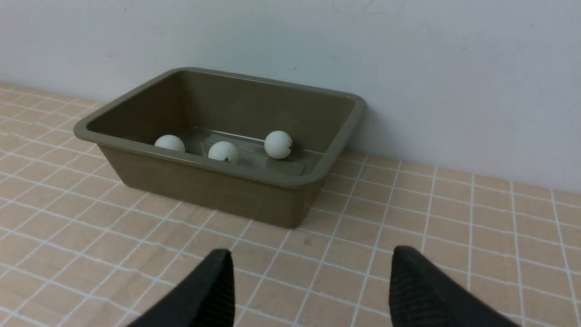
Q: If the box seen at (x=206, y=106) were used as a stand-in for the size of the ball seen at (x=277, y=141), would that underestimate or overestimate the size of the ball seen at (x=277, y=141)?
A) underestimate B) overestimate
A: B)
Q: Along a one-metre shelf, which could you line up fewer of, end to end: the box seen at (x=206, y=106) or the ball seen at (x=277, y=141)?
A) the box B) the ball
A: A)
